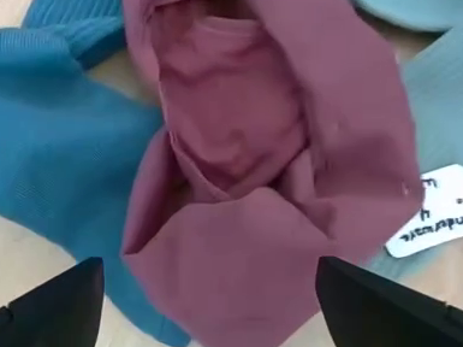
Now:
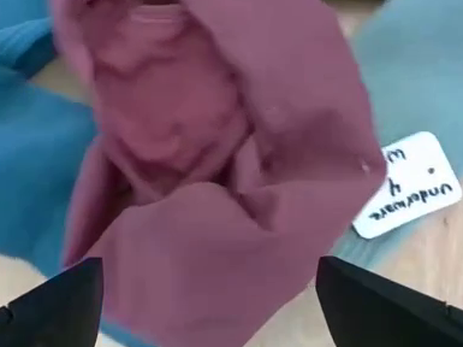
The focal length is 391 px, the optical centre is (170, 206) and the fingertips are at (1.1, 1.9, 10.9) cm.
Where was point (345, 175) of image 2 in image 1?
[389, 196]
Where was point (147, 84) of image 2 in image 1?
[209, 91]
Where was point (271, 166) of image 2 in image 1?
[320, 181]
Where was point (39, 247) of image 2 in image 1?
[83, 236]
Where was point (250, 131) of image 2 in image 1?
[306, 146]
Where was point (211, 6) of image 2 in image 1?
[284, 26]
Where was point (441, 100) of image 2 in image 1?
out of view
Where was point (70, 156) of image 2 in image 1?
[126, 150]
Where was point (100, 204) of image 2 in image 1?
[159, 197]
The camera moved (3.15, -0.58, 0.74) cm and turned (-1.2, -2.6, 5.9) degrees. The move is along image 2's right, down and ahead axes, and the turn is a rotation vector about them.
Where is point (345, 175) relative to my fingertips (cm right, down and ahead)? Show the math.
Same point in image 1: (389, 196)
Lens distortion: small
With the camera's turn undone = (389, 196) rotated by (1.2, 2.6, -5.9) degrees = (411, 163)
Shift in x = 411 - 345 = 66 px
Pixels from centre = 411 - 170 = 241 px
Depth = (focal length * move right - pixels from centre * move ahead) / shift = (391 * 3.15 - 241 * 0.74) / 66 = (1231.65 - 178.34) / 66 = 1053.31 / 66 = 16.0 cm
Right of the camera = (x - centre x) * depth / focal length = (345 - 170) * 16.0 / 391 = 7.2 cm
Down from the camera = (y - centre y) * depth / focal length = (175 - 206) * 16.0 / 391 = -1.3 cm
Offset = (right, down, depth) - fingertips = (7.2, -1.3, 16.0) - (1.1, 1.9, 10.9) = (6.1, -3.2, 5.1) cm
If I closed now, would that point be between the fingertips? no
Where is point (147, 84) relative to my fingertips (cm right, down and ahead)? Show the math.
Same point in image 1: (209, 91)
Lens distortion: small
With the camera's turn undone = (209, 91) rotated by (1.2, 2.6, -5.9) degrees = (215, 77)
Shift in x = 215 - 147 = 68 px
Pixels from centre = 215 - 170 = 45 px
Depth = (focal length * move right - pixels from centre * move ahead) / shift = (391 * 3.15 - 45 * 0.74) / 68 = (1231.65 - 33.3) / 68 = 1198.35 / 68 = 17.6 cm
Right of the camera = (x - centre x) * depth / focal length = (147 - 170) * 17.6 / 391 = -1.0 cm
Down from the camera = (y - centre y) * depth / focal length = (84 - 206) * 17.6 / 391 = -5.5 cm
Offset = (right, down, depth) - fingertips = (-1.0, -5.5, 17.6) - (1.1, 1.9, 10.9) = (-2.1, -7.4, 6.7) cm
If I closed now, would that point be between the fingertips? no
